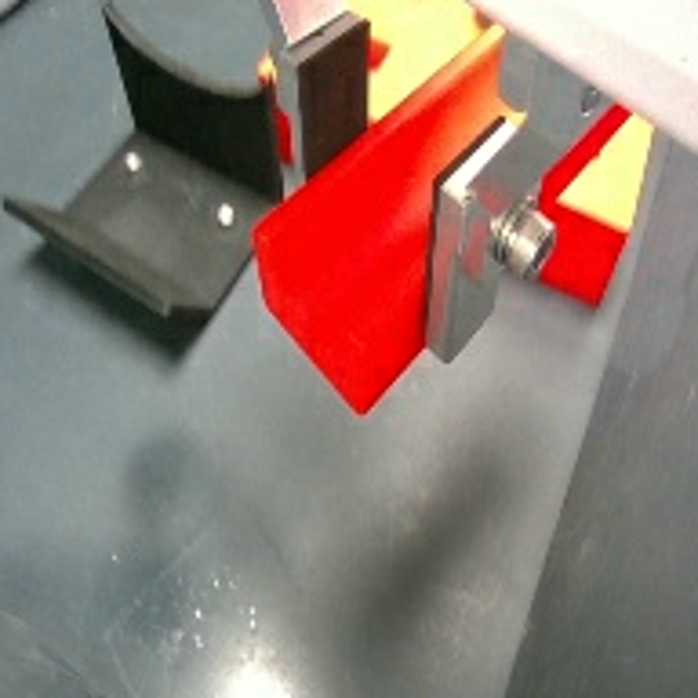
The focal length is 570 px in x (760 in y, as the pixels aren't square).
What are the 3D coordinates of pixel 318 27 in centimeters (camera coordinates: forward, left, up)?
(13.5, 0.7, 5.7)

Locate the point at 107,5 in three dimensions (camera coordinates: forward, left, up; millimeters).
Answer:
(347, 145, 155)

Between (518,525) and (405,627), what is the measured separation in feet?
0.221

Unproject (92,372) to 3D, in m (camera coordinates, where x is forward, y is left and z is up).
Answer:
(0.315, 0.141, -0.010)

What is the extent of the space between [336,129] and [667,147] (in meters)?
0.338

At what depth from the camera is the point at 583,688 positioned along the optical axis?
207mm

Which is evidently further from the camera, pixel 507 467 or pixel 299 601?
pixel 507 467

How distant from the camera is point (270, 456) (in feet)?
0.955

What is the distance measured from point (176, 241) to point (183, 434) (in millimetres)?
99

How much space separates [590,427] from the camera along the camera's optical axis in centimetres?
28.6

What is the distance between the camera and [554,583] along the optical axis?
0.245m

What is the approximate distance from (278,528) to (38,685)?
0.108 meters

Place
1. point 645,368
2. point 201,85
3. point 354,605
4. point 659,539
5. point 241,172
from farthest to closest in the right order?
point 241,172, point 201,85, point 645,368, point 354,605, point 659,539

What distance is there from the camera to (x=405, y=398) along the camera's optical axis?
306mm

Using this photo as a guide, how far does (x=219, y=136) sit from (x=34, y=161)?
0.464ft

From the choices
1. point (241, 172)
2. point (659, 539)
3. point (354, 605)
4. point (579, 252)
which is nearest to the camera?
point (659, 539)

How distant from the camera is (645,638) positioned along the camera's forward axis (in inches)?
7.94

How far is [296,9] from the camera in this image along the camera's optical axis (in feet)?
0.431

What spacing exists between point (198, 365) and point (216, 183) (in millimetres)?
102

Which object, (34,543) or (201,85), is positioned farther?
(201,85)

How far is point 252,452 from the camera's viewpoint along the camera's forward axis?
0.292m

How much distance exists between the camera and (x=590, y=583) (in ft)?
0.761

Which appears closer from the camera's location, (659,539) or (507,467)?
(659,539)
